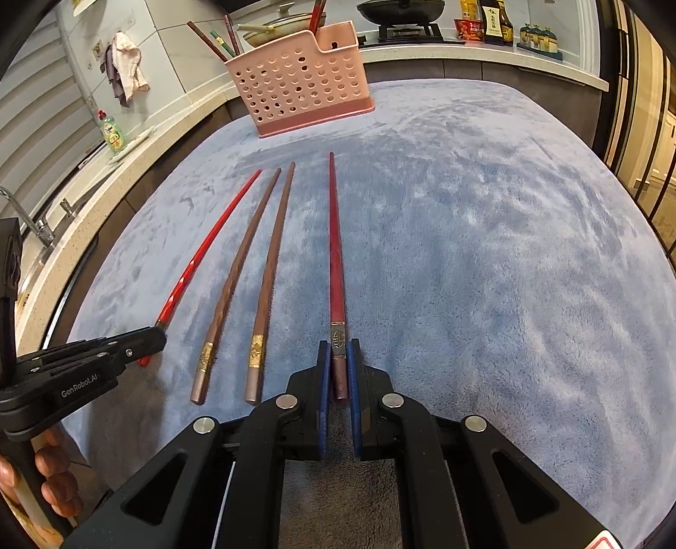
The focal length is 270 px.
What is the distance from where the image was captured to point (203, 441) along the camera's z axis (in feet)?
0.180

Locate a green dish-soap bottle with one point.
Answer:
(111, 133)

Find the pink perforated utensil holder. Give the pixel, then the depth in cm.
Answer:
(298, 80), 29.1 cm

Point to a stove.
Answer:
(407, 33)

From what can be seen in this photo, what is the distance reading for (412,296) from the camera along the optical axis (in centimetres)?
13.8

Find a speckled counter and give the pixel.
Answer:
(136,149)

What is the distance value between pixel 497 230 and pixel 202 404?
0.212 m

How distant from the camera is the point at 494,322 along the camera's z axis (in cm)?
11.6

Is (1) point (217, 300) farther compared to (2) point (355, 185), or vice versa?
(2) point (355, 185)

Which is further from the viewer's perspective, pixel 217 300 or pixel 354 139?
pixel 354 139

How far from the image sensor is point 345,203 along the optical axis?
0.202m

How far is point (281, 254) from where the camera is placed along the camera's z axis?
0.185 metres

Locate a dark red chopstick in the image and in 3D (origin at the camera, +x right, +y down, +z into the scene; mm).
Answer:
(336, 252), at (-1, -14, 170)

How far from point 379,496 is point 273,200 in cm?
23.5

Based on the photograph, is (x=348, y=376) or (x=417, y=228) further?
(x=417, y=228)

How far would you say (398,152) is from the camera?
0.762 ft

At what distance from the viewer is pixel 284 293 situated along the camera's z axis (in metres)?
0.164

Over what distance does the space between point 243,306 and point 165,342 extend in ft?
0.238

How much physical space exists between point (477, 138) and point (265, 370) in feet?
0.922

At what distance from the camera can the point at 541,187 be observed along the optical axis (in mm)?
162

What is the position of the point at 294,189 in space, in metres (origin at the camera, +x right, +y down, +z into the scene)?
(-0.040, -0.078, 0.236)

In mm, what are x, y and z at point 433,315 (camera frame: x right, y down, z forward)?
(48, 20, 129)

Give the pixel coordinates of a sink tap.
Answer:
(20, 209)
